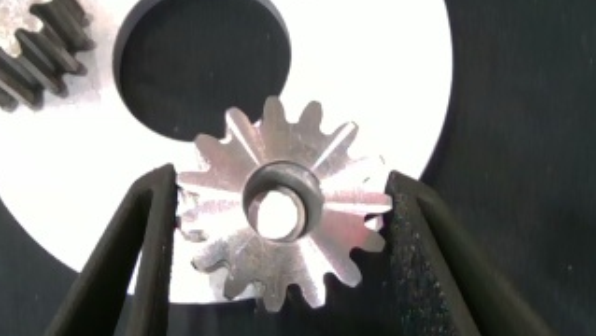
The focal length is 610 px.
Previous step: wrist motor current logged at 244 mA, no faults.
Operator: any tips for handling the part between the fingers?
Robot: Grip it evenly on both sides and keep it level so it doesn't tilt.
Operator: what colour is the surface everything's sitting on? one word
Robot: Black
Operator: Distance from camera to the spot at pixel (90, 2) minus distance to the spot at pixel (165, 170): what is it (mm)? Answer in JSON.
Robot: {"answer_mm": 60}
Operator: Tell me the distance from the viewpoint to the disc @ (382, 40). Give it in mm. Answer in JSON.
Robot: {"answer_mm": 173}
Operator: Where along the depth axis is the pin @ (275, 215), counting from the camera (mm)? Answer in JSON.
Robot: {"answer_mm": 126}
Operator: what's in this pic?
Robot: A gripper's two dark fingers are on either side of a shiny metal gear above a white disc with a big round hole, with part of another gear at the top left.
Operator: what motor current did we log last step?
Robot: 244 mA
